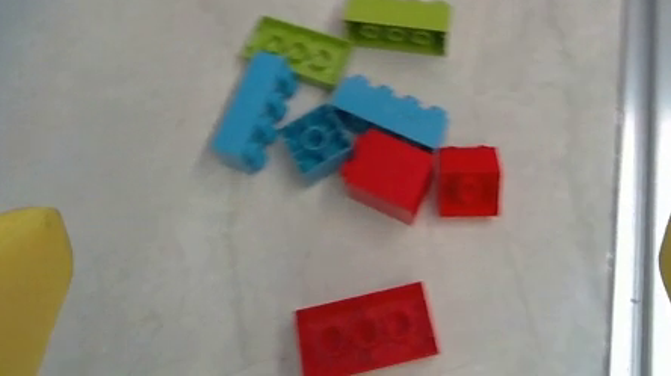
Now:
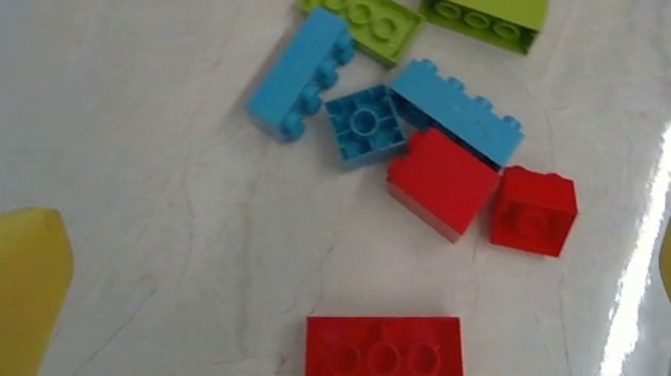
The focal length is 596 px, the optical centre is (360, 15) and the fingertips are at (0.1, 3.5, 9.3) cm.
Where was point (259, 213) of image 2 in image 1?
[240, 239]
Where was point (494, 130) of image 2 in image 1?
[424, 120]
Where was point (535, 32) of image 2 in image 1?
[445, 33]
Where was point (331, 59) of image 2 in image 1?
[277, 92]
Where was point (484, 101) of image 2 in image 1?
[411, 99]
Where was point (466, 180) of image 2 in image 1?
[407, 166]
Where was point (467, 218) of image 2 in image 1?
[415, 198]
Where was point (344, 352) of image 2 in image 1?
[331, 334]
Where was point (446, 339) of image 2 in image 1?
[415, 302]
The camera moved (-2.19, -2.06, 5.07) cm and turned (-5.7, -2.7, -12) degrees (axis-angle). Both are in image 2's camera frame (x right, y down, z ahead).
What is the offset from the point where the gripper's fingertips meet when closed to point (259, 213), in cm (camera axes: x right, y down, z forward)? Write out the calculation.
In image 1: (240, 239)
Lens distortion: small
With the camera's turn undone = (240, 239) rotated by (5.7, 2.7, 12) degrees = (236, 147)
Disparity in y = 147 - 213 = -66 px
Pixels from centre = 147 - 15 = 132 px
Depth = (focal length * move down - pixels from centre * move ahead) / disparity = (596 * (-2.06) - 132 * 5.07) / (-66) = (-1227.76 - 669.24) / (-66) = -1897 / (-66) = 28.7 cm
Right of the camera = (x - centre x) * depth / focal length = (259 - 360) * 28.7 / 596 = -4.9 cm
Down from the camera = (y - centre y) * depth / focal length = (213 - 15) * 28.7 / 596 = 9.5 cm
From the fingertips = (right, down, depth) - fingertips = (-4.9, 9.5, 28.7) - (0.1, 3.5, 9.3) = (-5.0, 6.0, 19.4) cm
Is that point where the fingertips would close? no
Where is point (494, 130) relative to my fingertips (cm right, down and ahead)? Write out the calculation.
In image 1: (424, 120)
Lens distortion: small
With the camera's turn undone = (424, 120) rotated by (5.7, 2.7, 12) degrees = (434, 74)
Disparity in x = 434 - 494 = -60 px
Pixels from centre = 434 - 360 = 74 px
Depth = (focal length * move right - pixels from centre * move ahead) / disparity = (596 * (-2.19) - 74 * 5.07) / (-60) = (-1305.24 - 375.18) / (-60) = -1680.42 / (-60) = 28.0 cm
Right of the camera = (x - centre x) * depth / focal length = (494 - 360) * 28.0 / 596 = 6.3 cm
Down from the camera = (y - centre y) * depth / focal length = (130 - 15) * 28.0 / 596 = 5.4 cm
From the fingertips = (right, down, depth) - fingertips = (6.3, 5.4, 28.0) - (0.1, 3.5, 9.3) = (6.2, 1.9, 18.7) cm
Is that point where the fingertips would close? no
